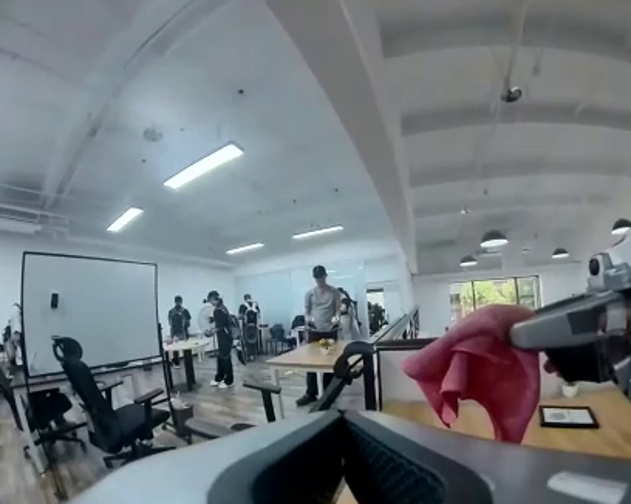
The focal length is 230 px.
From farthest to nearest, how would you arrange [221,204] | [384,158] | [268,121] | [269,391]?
[221,204], [268,121], [384,158], [269,391]

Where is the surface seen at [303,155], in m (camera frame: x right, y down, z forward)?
(-0.208, -1.612, 3.894)

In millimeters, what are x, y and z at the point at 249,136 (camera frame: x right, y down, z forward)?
(-973, -1712, 3384)

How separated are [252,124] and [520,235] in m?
7.614

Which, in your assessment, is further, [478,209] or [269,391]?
[478,209]

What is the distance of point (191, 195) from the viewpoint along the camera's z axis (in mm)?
4622

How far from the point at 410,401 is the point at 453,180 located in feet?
15.661

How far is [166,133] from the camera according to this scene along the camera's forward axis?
300.2cm

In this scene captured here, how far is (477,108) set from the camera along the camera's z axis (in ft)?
9.008

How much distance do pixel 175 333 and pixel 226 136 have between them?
12.216 feet

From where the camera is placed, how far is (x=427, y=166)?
13.813 ft

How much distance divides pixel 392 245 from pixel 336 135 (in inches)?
127.53

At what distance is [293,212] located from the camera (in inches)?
232.63

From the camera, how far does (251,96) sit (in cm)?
268.9

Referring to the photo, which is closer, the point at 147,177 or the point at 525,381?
the point at 525,381

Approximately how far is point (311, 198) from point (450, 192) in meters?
3.135

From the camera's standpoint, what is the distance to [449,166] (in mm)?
4141

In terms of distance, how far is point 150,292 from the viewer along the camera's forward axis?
6.633 ft

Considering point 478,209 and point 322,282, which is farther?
point 478,209

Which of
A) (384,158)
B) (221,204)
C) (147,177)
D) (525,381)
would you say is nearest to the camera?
(525,381)

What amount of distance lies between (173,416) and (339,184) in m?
4.621

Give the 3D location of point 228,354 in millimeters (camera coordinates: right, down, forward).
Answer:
(-1445, 1596, 3430)

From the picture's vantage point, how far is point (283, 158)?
12.962 ft
